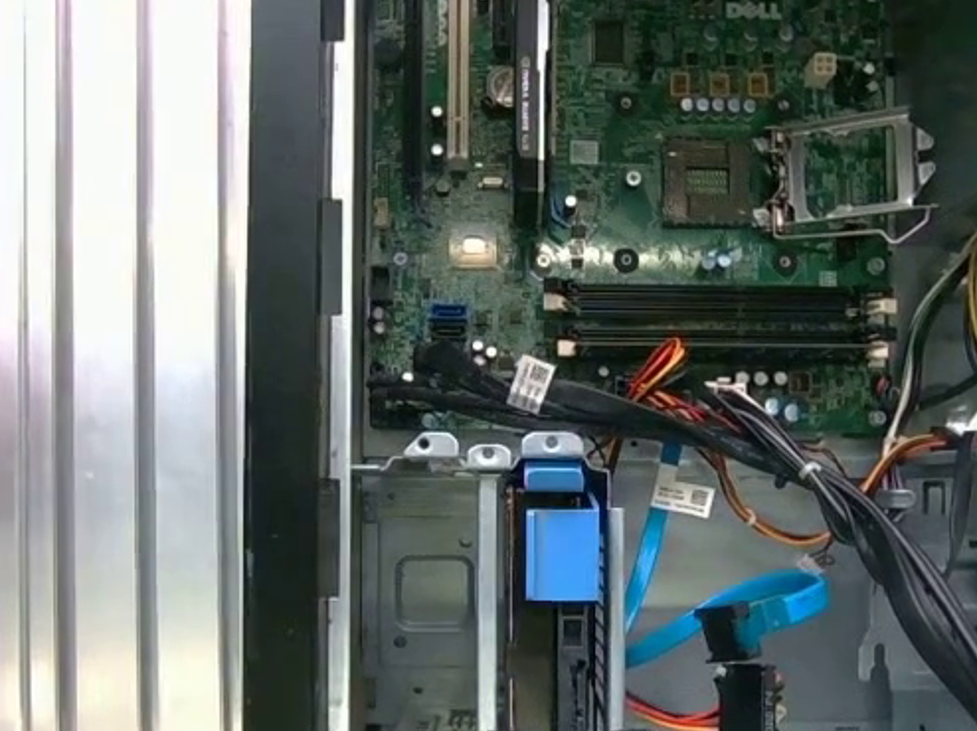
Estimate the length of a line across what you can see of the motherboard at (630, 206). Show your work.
Real span ~ 22.4 cm
Edges: (370, 202), (863, 210)
Apparent span = sqrt((863 - 370)**2 + (210 - 202)**2) = 493 px
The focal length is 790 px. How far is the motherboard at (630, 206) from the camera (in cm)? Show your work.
Depth = focal length * real span / apparent span = 790 * 22.4 / 493 = 35.9 cm
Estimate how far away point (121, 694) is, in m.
0.378
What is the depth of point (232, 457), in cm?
38.1
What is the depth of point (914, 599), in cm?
26.2
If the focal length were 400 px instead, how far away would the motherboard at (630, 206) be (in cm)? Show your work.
Depth = focal length * real span / apparent span = 400 * 22.4 / 493 = 18.2 cm
